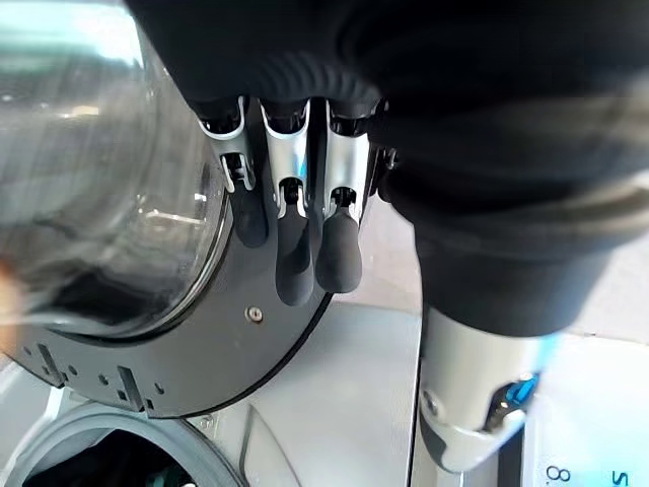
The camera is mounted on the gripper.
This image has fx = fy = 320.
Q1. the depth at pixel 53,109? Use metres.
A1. Roughly 0.172 metres.

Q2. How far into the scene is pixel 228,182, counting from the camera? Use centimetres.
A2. Pixel 228,182 sits about 13.1 centimetres away.

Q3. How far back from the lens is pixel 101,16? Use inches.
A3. Estimated at 6.3 inches.

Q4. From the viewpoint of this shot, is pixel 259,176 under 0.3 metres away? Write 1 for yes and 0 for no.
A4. 1

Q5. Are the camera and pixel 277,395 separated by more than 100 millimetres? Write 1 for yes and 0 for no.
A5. 1

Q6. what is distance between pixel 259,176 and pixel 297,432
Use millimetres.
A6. That's roughly 200 millimetres.

